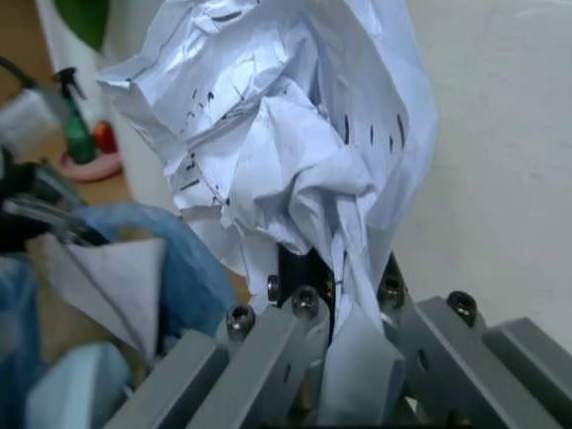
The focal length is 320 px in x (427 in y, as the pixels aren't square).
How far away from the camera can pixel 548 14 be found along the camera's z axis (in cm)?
15.5

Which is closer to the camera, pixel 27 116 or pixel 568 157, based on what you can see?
pixel 568 157

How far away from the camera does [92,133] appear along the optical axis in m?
1.011

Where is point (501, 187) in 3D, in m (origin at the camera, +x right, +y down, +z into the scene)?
(0.132, -0.013, 0.194)

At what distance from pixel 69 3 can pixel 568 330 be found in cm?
73.8

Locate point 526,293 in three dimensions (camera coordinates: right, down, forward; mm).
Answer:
(162, 40, 212)

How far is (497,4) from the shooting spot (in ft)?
0.544

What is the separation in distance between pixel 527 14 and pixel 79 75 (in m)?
1.105

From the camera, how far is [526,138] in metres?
0.177

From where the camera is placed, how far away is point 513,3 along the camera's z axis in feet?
0.530

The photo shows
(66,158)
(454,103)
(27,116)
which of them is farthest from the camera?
(66,158)

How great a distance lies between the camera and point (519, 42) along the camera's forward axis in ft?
0.539

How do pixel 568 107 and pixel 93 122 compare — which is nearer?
pixel 568 107

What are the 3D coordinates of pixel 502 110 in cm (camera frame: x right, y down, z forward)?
(12.3, -4.4, 17.9)

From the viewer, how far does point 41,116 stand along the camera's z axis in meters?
0.328

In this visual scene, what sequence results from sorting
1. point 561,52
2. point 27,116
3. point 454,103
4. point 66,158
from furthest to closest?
point 66,158 > point 27,116 > point 454,103 > point 561,52

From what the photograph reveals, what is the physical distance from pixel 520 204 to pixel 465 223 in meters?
0.033

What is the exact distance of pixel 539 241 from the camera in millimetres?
195

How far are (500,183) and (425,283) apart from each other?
0.081m

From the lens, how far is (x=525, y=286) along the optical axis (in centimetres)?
21.0

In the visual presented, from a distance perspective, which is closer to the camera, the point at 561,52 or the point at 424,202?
the point at 561,52
